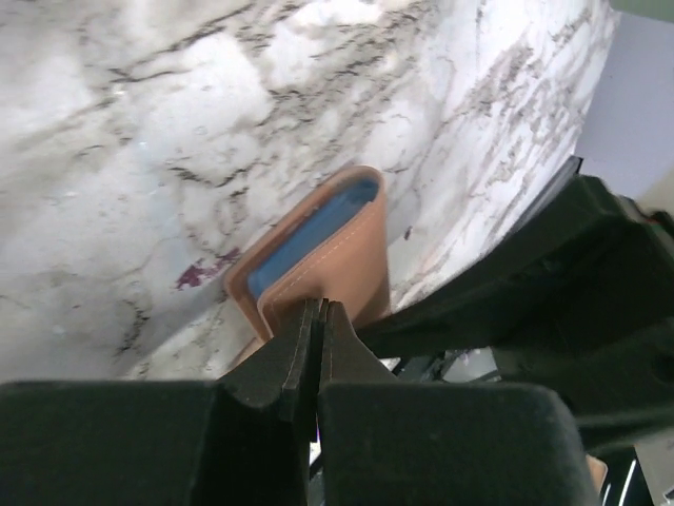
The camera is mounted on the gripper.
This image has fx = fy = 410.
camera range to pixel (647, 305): 13 cm.
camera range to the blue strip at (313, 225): 16 cm.
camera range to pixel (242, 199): 14 cm.
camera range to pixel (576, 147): 63 cm.
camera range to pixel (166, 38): 10 cm.
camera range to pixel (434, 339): 19 cm.
